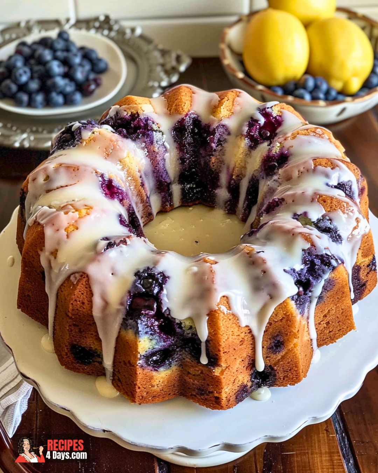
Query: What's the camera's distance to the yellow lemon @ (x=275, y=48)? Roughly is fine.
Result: 773 millimetres.
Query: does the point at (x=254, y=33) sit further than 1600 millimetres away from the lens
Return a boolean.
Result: False
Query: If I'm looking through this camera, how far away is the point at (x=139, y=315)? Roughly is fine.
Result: 511 millimetres.
